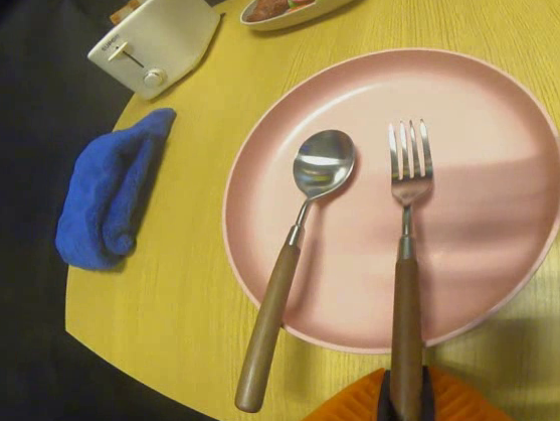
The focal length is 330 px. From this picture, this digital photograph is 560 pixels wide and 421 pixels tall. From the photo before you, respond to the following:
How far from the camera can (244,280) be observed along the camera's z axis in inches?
7.41

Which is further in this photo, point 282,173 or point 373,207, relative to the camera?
point 282,173

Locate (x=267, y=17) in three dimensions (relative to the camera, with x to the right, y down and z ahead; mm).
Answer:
(-45, -275, 355)

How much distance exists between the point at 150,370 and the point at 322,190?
0.26 metres

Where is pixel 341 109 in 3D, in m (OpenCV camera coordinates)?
(0.038, -0.081, 0.219)

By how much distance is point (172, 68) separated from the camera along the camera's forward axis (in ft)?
1.32

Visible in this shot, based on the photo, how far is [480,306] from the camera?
123 millimetres

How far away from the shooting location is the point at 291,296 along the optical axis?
0.19 metres

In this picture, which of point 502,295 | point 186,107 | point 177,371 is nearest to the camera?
point 502,295

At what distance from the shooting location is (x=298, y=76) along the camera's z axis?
286 mm

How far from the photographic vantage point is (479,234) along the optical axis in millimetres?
141

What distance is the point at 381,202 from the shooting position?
0.18 m

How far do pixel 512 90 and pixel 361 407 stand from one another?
192mm

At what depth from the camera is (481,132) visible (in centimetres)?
15.7

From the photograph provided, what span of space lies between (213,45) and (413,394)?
20.88 inches

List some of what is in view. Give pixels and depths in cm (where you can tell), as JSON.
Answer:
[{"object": "fork", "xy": [407, 251], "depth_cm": 14.5}, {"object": "blue cloth", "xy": [110, 190]}, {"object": "spoon", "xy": [291, 256], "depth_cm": 17.1}, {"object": "white toaster", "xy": [155, 39]}, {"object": "pink plate", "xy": [483, 170], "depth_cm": 15.1}]

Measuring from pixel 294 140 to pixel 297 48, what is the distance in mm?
159

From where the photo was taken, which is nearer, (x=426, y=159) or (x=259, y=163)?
(x=426, y=159)
